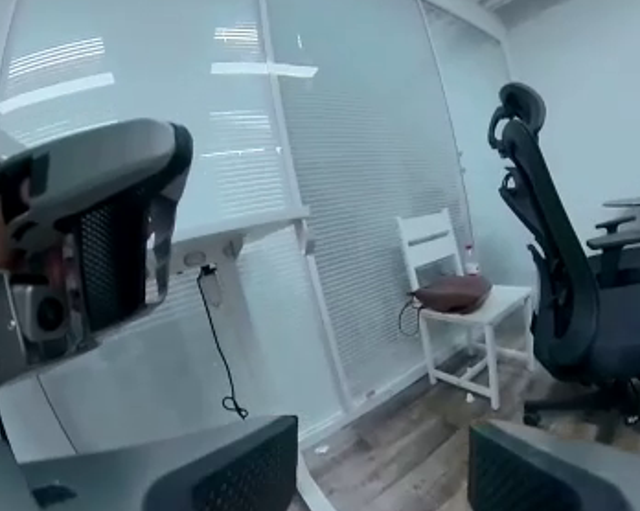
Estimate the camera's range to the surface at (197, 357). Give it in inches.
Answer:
37.7 inches
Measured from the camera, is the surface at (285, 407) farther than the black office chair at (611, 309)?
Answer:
yes
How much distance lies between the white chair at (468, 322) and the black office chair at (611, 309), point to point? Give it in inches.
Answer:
20.2 inches
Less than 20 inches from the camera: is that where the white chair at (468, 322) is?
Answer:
no
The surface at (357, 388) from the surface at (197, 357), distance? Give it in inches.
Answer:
28.0 inches
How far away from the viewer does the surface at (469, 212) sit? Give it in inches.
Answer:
61.6 inches
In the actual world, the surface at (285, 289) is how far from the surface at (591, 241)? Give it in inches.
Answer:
50.0 inches
